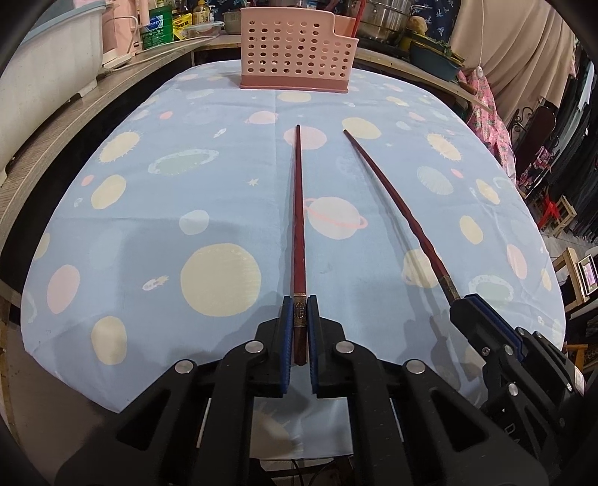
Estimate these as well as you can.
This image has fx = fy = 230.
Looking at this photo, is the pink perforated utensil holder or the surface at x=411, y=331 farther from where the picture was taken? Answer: the pink perforated utensil holder
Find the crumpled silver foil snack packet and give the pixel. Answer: I don't see a crumpled silver foil snack packet.
